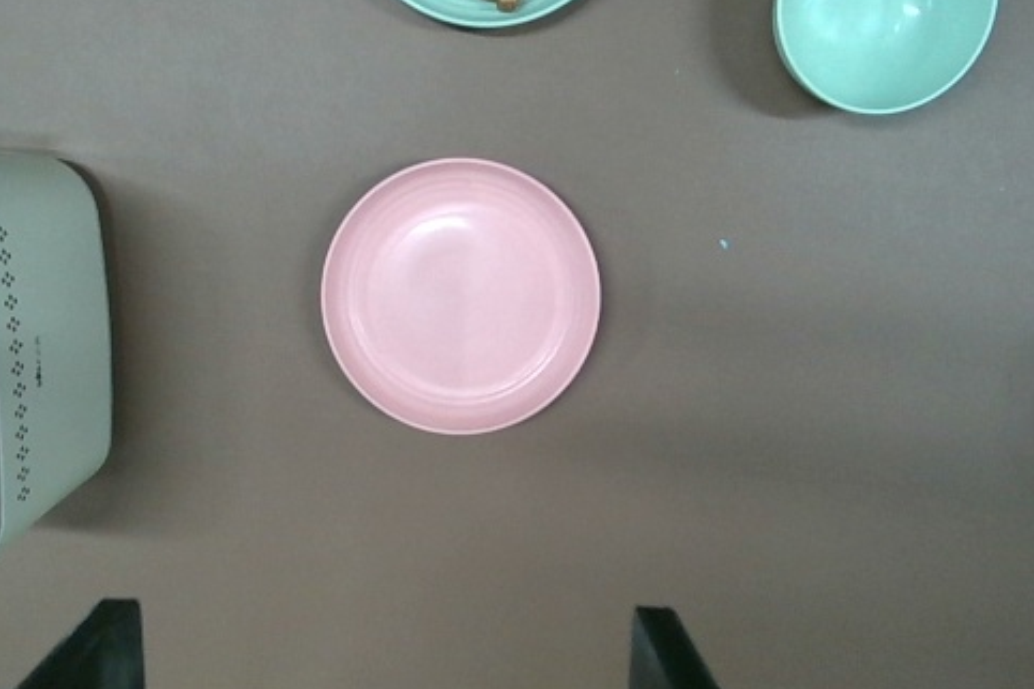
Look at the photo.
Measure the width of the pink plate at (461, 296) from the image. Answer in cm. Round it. 20 cm
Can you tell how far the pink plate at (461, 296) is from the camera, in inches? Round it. 24 in
